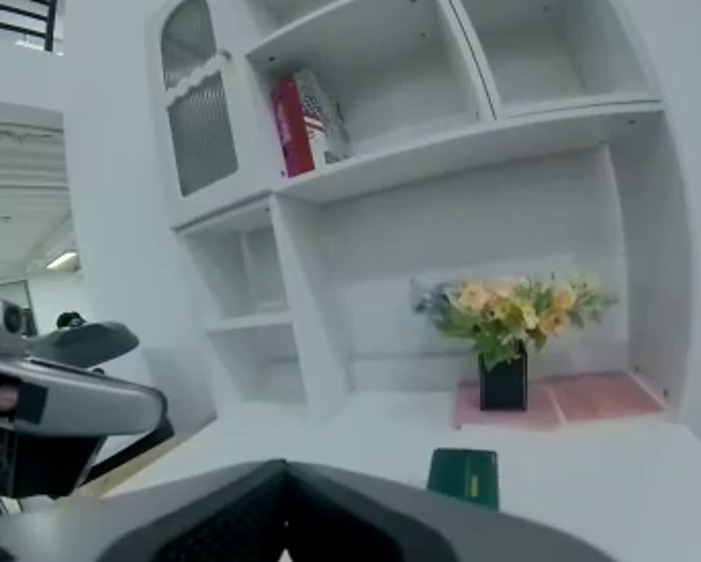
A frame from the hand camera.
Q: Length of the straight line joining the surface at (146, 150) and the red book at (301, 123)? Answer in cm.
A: Roughly 78.1 centimetres in a straight line.
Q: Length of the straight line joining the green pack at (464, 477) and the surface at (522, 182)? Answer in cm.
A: Roughly 61.5 centimetres in a straight line.
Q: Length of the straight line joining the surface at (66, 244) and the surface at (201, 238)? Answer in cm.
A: Roughly 469.1 centimetres in a straight line.
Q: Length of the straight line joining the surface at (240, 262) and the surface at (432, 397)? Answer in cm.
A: Roughly 63.6 centimetres in a straight line.
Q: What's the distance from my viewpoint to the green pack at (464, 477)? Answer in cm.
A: I'd say 31.8 centimetres.
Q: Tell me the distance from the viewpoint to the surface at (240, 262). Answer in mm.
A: Looks like 862 millimetres.
